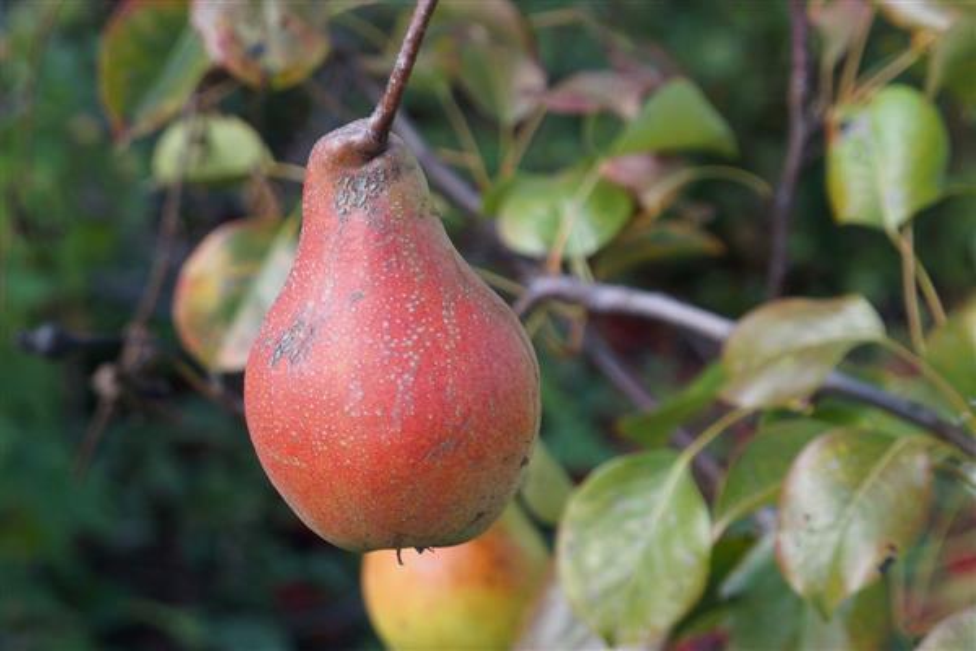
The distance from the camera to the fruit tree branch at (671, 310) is 543 mm.
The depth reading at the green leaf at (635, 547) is 534 mm.
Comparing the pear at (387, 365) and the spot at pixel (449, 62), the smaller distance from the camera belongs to the pear at (387, 365).
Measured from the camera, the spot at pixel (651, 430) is 567 mm away.
